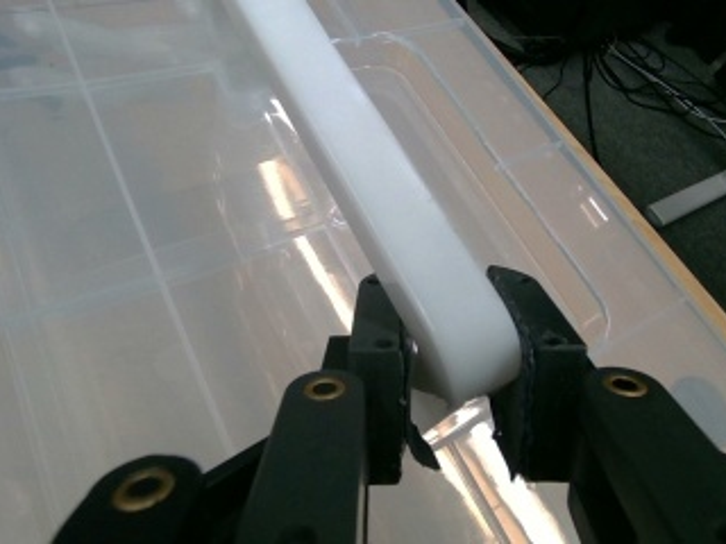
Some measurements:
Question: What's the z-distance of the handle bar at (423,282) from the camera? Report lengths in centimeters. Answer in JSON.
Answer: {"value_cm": 8.6}

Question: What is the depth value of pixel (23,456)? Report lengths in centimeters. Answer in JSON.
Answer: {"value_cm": 25.1}

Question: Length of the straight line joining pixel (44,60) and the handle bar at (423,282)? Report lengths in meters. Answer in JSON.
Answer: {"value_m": 0.394}

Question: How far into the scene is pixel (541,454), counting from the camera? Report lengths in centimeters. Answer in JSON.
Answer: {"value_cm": 7.8}

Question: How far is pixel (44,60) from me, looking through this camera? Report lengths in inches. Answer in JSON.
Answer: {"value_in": 14.4}

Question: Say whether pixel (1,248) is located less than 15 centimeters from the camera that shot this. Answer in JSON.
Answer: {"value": false}

